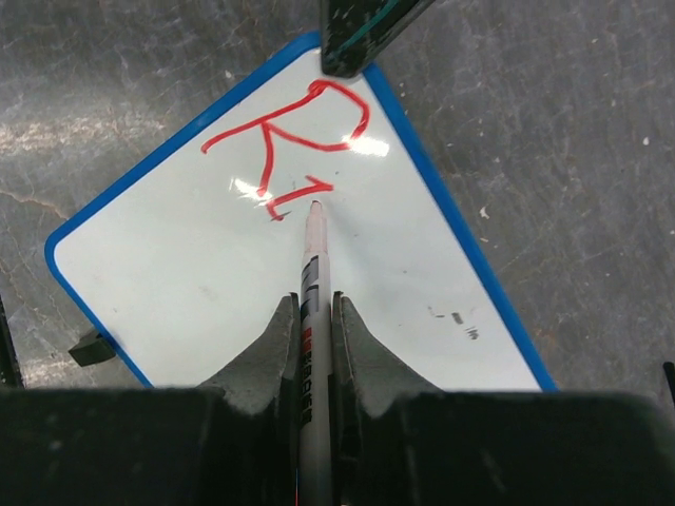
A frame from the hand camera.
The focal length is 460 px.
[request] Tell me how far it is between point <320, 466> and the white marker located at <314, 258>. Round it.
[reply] 8cm
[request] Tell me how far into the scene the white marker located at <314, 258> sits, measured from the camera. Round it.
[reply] 16cm
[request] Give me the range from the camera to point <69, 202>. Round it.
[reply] 27cm
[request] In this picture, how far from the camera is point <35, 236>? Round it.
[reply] 27cm
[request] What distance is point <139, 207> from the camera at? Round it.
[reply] 22cm
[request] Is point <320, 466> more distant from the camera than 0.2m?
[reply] no
